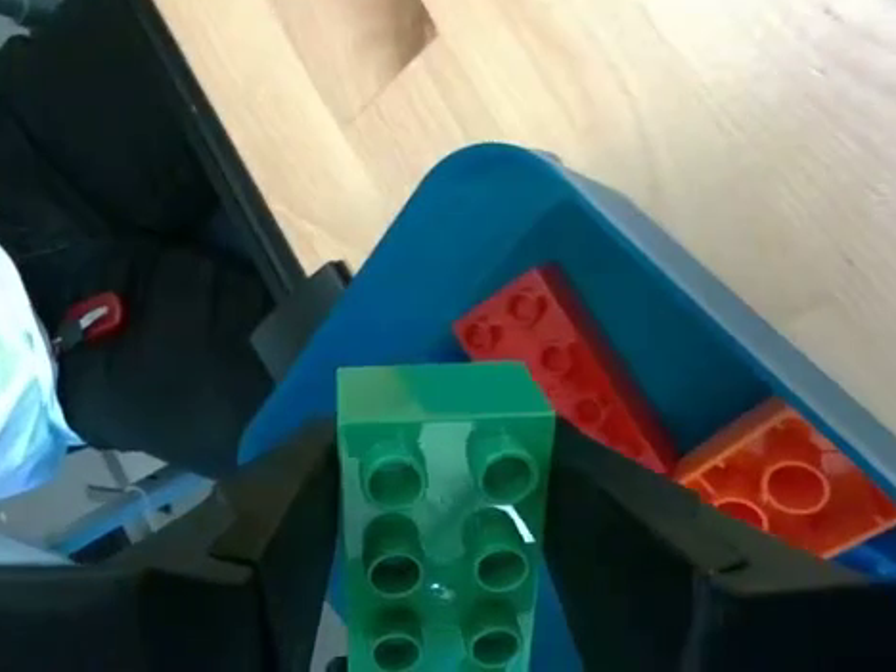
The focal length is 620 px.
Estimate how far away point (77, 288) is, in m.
0.568
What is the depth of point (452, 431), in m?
0.089
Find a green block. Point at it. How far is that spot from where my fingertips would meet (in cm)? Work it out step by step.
Where the fingertips would meet: at (440, 436), depth ≈ 10.9 cm
Green block: at (445, 425), depth ≈ 8.9 cm
Ahead = object depth - fingertip depth = 8.9 - 10.9 = -2.0 cm
Right of the fingertips ≈ -0.1 cm
Down from the fingertips ≈ -0.5 cm
Total distance = √(ahead² + right² + down²) = √((-2.0)² + (-0.1)² + (-0.5)²) = 2.1 cm
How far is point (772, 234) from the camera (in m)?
0.151
